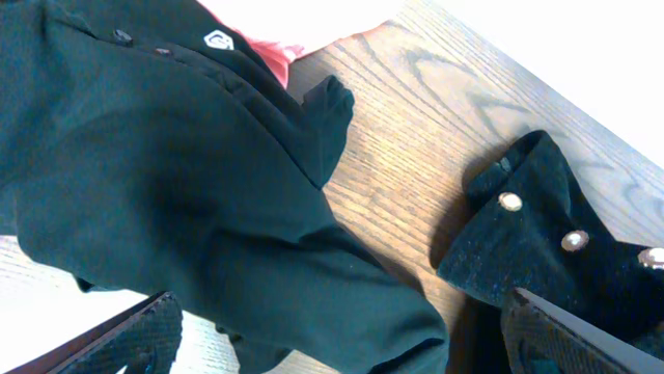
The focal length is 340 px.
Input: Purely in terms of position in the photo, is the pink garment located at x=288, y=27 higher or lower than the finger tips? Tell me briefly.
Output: The pink garment located at x=288, y=27 is higher in the photo.
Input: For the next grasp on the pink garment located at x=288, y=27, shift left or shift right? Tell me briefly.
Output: For the pink garment located at x=288, y=27, it's left.
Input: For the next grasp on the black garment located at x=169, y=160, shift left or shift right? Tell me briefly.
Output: For the black garment located at x=169, y=160, it's left.
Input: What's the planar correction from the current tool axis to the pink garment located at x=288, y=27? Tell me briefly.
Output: Move the gripper 4.5 cm left and 6.8 cm up.
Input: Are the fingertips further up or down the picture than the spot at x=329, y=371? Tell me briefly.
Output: In the picture, the fingertips appear further up.
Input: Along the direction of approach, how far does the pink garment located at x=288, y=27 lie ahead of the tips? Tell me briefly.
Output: Around 29.5 cm forward.
